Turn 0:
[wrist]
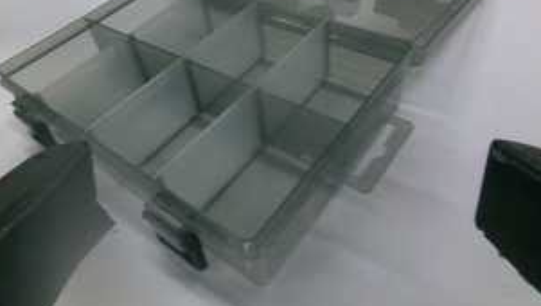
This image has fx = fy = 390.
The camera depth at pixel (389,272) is 16.1 centimeters.
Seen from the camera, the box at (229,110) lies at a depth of 17.1 centimeters.
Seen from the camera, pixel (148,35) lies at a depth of 23.5 centimeters.
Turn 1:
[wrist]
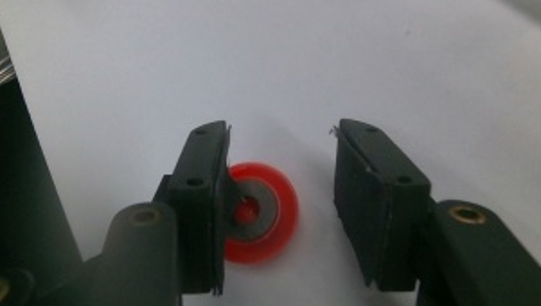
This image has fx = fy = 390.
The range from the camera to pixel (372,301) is 10.5 centimeters.
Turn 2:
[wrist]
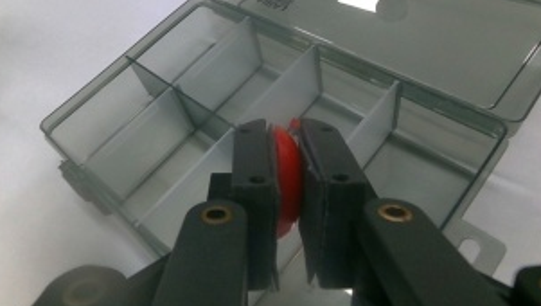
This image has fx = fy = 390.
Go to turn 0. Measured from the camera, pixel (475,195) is 17.9 centimeters away.
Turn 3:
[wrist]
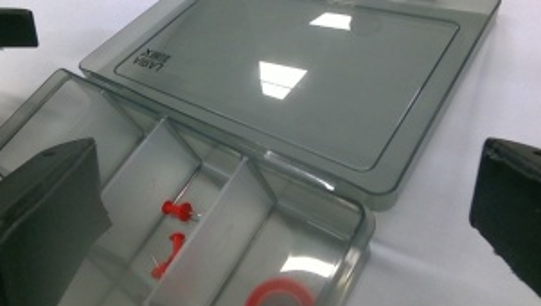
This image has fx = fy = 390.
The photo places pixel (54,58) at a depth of 30.3 centimeters.
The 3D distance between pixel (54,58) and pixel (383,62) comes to 25.6 centimeters.
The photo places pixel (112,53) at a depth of 24.3 centimeters.
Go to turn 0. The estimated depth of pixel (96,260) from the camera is 17.6 centimeters.
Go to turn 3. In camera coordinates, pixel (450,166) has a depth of 16.8 centimeters.
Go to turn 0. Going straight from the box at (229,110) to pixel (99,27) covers 12.9 centimeters.
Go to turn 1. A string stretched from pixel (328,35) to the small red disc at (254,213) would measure 7.2 centimeters.
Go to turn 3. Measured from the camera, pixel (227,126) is 20.6 centimeters away.
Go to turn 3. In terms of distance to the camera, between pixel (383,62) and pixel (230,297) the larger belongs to pixel (383,62).
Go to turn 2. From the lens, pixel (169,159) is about 23.3 centimeters away.
